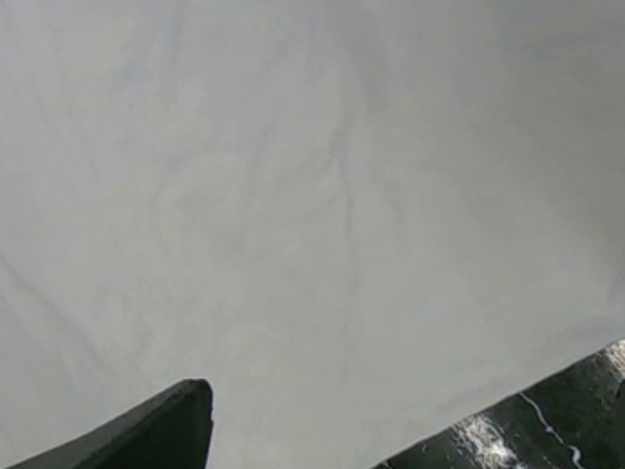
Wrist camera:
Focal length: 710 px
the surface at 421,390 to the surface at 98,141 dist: 8 inches
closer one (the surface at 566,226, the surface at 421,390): The surface at 566,226
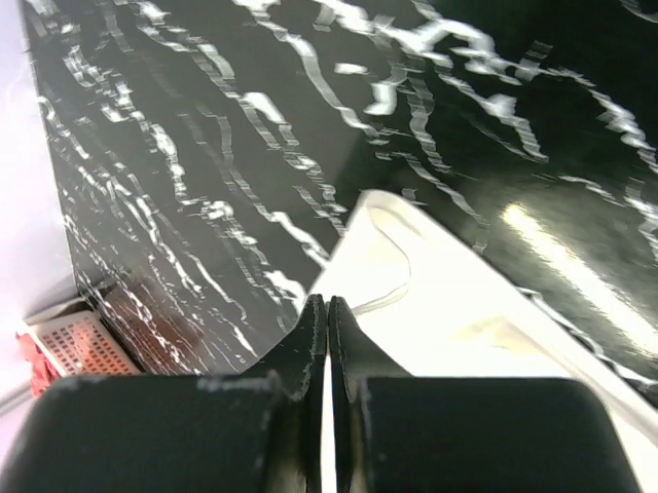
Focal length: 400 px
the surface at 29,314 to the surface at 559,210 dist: 34 inches
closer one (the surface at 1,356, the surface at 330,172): The surface at 330,172
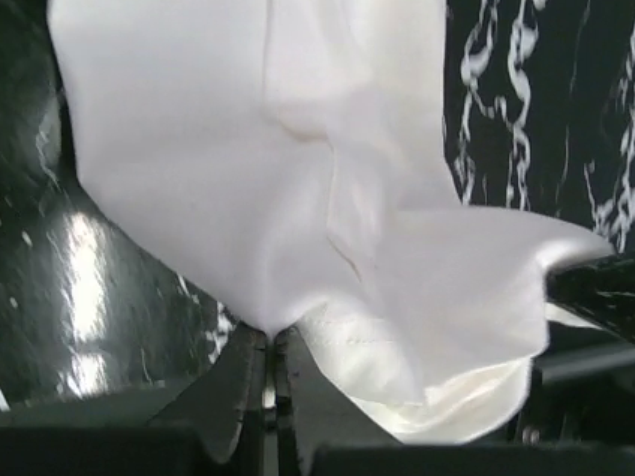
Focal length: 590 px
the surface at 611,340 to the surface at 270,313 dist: 18 inches
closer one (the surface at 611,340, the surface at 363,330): The surface at 363,330
